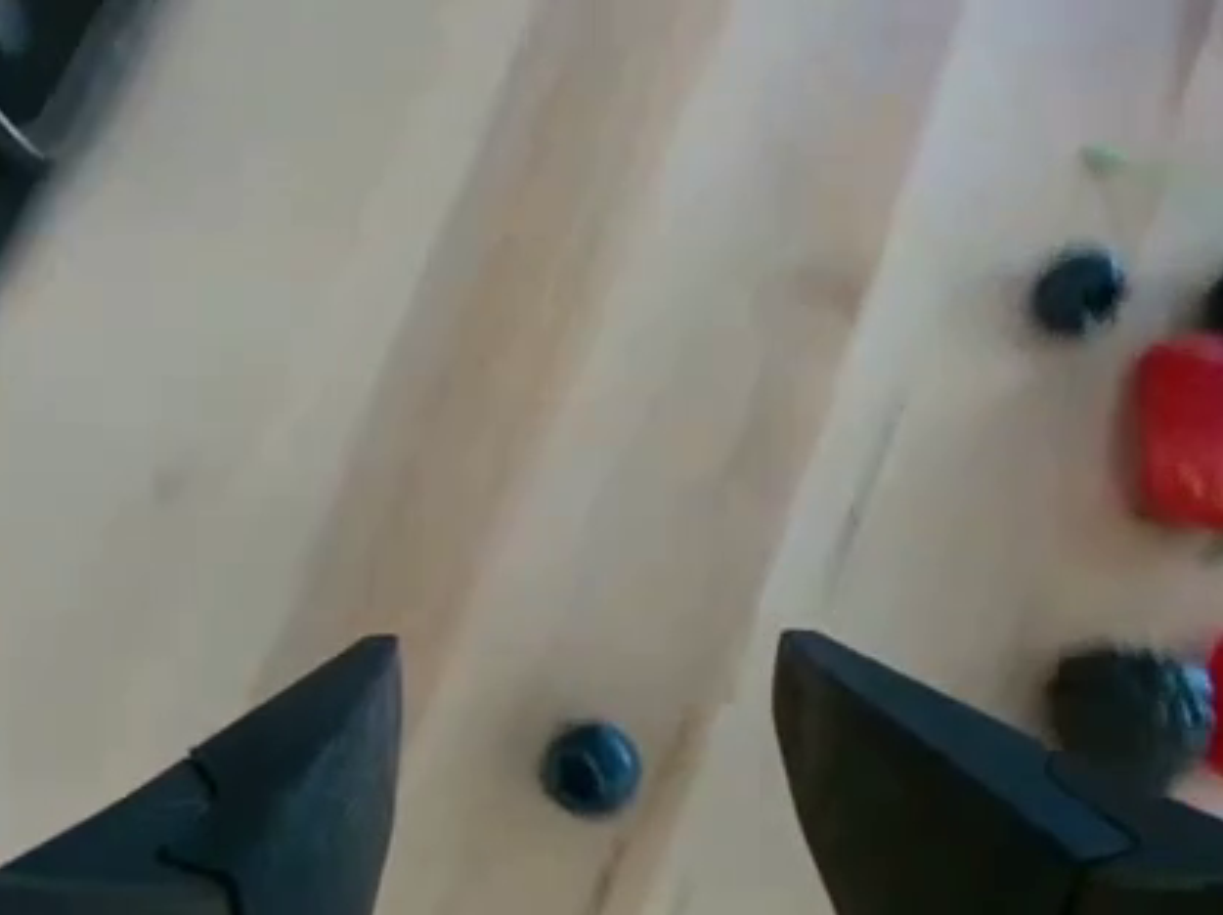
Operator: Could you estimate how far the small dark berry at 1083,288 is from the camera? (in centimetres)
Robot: 16.6 cm
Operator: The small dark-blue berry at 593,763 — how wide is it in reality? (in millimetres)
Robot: 15 mm
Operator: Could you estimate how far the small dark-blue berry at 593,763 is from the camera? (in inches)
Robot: 5.9 in
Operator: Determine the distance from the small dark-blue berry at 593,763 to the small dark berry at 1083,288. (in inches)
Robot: 4.7 in
